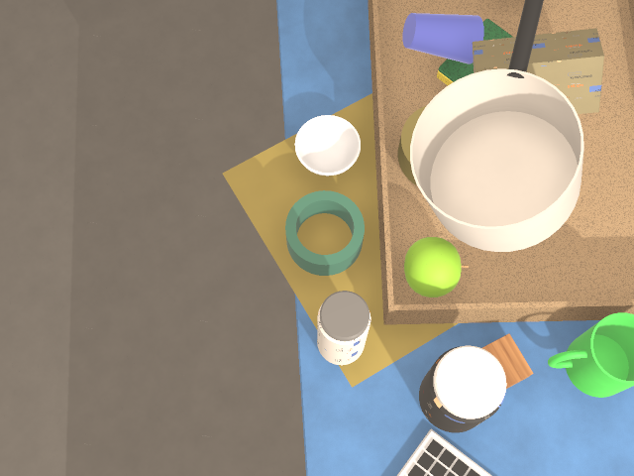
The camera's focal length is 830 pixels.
Could you check which is nearer to the camera, the pot located at column 500, row 153 or the jar located at column 343, row 327?
A. the jar
B. the pot
Answer: A
Work out how far the bowl located at column 327, row 145 is from the camera's viewpoint.
A. 1178mm
B. 3760mm
C. 2105mm
D. 659mm
Answer: A
how far the jar located at column 343, row 327 from the pot located at column 500, row 153
A. 159mm
B. 332mm
C. 229mm
D. 110mm
Answer: B
Estimate the distance between the camera and the surface at column 273, row 109.
A. 436mm
B. 916mm
C. 1926mm
Answer: C
How far into the scene is the surface at column 417, row 315, counting from the camera?
A. 2165mm
B. 1055mm
C. 1511mm
D. 3102mm
Answer: B
Depth of the surface at column 252, row 433 from the viewer?
A. 2670mm
B. 4234mm
C. 1684mm
D. 1062mm
Answer: C
Give me the depth of the surface at column 495, row 311.
A. 1044mm
B. 1919mm
C. 3525mm
D. 6477mm
Answer: A
What is the direct line distance between the surface at column 556, row 246 and the bowl located at column 327, row 145?
A. 206mm
B. 344mm
Answer: B
